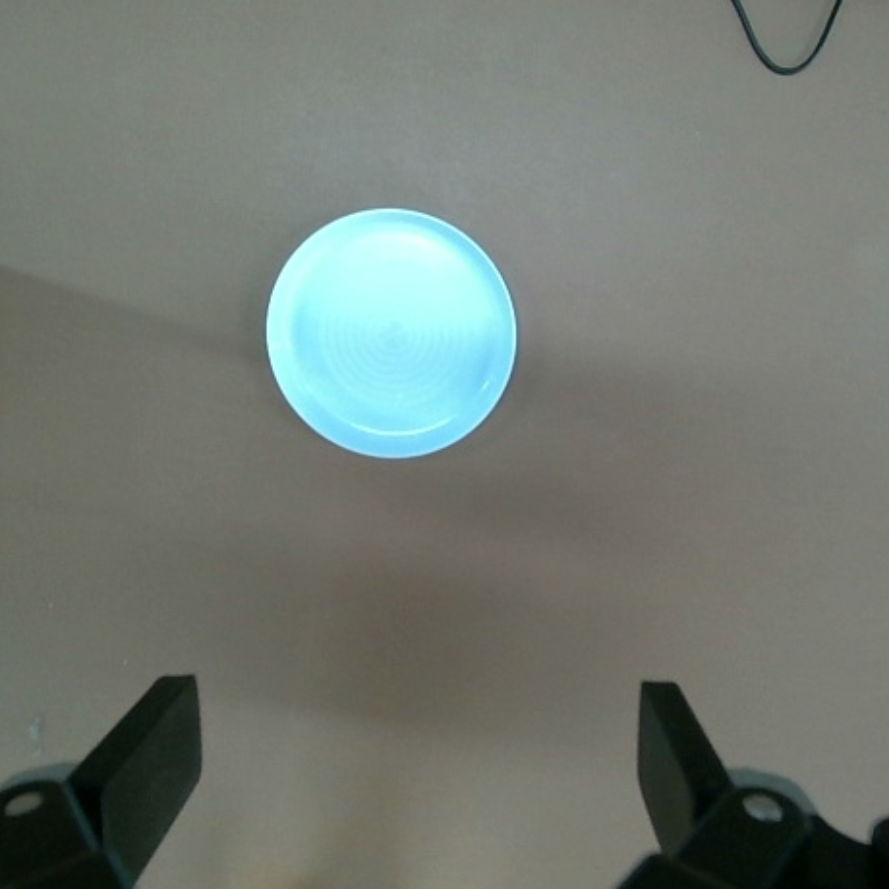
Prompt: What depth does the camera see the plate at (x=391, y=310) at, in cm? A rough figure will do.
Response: 57 cm.

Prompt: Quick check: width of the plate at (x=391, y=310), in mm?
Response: 187 mm.

